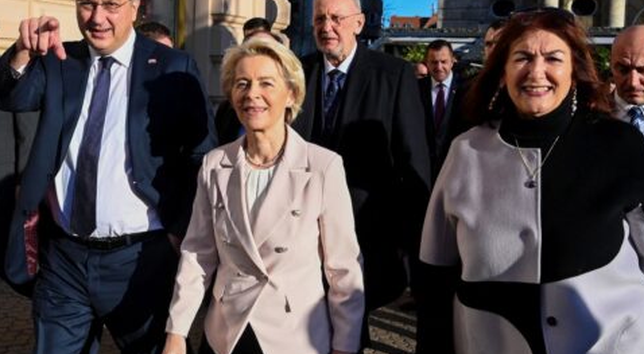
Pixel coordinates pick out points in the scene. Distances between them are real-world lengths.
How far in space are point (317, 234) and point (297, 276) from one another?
0.55 ft

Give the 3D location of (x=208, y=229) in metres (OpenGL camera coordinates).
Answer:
(-0.43, -0.20, -2.89)

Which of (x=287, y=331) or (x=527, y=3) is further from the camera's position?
(x=527, y=3)

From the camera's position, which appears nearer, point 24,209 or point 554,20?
point 554,20

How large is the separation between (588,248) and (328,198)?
36.1 inches

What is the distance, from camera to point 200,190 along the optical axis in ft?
9.57

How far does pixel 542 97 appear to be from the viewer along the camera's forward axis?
2.40 metres

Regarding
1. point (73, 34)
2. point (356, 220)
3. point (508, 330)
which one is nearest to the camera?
point (508, 330)

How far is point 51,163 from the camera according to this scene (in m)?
3.12

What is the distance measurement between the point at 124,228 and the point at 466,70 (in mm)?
11864

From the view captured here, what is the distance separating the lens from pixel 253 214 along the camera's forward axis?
2.73 m

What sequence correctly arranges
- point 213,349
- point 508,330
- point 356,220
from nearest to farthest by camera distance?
1. point 508,330
2. point 213,349
3. point 356,220

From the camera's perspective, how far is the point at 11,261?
3.20m

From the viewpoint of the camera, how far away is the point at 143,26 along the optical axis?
5.92 meters

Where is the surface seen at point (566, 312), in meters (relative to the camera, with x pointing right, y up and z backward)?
(0.71, -0.39, -2.25)

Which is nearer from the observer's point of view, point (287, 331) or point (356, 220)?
point (287, 331)

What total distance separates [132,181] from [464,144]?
1358mm

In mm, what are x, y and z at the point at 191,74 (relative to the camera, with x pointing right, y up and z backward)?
(-569, 448, -3386)

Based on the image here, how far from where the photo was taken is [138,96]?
3179 mm

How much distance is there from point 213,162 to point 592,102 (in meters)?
1.34

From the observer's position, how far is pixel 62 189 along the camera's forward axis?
3186 millimetres

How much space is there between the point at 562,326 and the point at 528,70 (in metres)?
0.78

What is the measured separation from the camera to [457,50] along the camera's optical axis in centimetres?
2206
